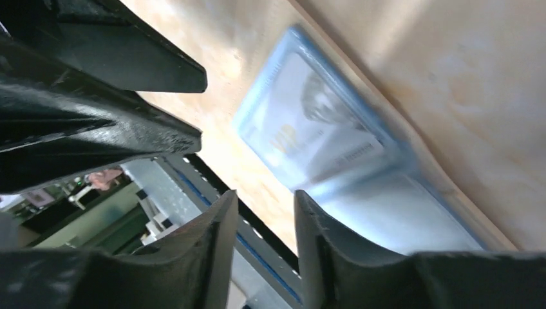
Question: between the surface at (407,189) and the surface at (221,143) which is further from camera
Answer: In terms of distance to the camera, between the surface at (407,189) and the surface at (221,143) the larger belongs to the surface at (221,143).

Question: Which is nearest the camera out of the surface at (243,80) and the surface at (423,45)?
Answer: Between the surface at (243,80) and the surface at (423,45), the lens is nearest to the surface at (423,45).

Question: So how far away from us is the surface at (279,172) in this picture?
Answer: The surface at (279,172) has a depth from the camera of 17.8 cm.

Question: At what distance from the camera does the surface at (337,212) appear?
Answer: The z-distance from the camera to the surface at (337,212) is 15.7 cm.

